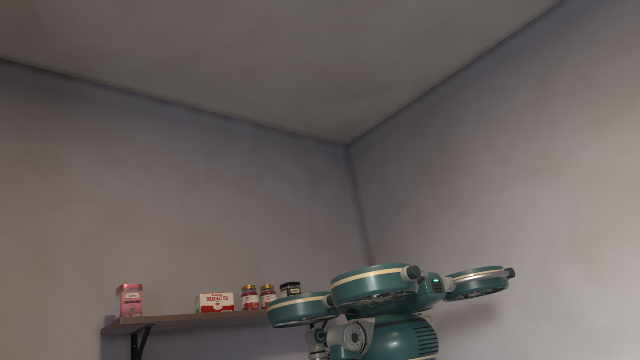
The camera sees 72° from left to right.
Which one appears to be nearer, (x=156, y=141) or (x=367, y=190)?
(x=156, y=141)

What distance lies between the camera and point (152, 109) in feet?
6.95

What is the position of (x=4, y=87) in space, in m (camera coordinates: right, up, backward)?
(-1.231, 0.361, -1.726)

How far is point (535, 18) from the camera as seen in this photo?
2.08 metres

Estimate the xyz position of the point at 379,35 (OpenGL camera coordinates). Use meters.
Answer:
(0.270, 0.656, -2.008)

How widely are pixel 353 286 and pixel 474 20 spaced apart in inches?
58.09

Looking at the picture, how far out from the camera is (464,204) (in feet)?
7.31

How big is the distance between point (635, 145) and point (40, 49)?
2.35m

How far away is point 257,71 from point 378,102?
76.9cm

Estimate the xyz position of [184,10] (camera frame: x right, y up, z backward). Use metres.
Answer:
(-0.519, 0.649, -1.693)

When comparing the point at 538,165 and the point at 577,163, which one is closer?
the point at 577,163

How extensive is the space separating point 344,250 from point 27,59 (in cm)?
177.7

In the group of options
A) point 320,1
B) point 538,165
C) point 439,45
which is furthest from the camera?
point 439,45

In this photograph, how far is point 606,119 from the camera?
70.49 inches

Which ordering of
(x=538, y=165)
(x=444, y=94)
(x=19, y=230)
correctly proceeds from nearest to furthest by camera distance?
1. (x=19, y=230)
2. (x=538, y=165)
3. (x=444, y=94)

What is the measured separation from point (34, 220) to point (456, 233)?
6.050ft

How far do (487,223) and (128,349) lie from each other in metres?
1.64

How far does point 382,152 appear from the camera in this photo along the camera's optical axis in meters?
2.70

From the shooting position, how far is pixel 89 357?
1545 mm

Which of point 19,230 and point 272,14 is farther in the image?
point 272,14

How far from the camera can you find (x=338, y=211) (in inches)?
104.92

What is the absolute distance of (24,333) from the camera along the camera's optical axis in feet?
4.77

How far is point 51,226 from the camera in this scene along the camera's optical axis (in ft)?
5.36
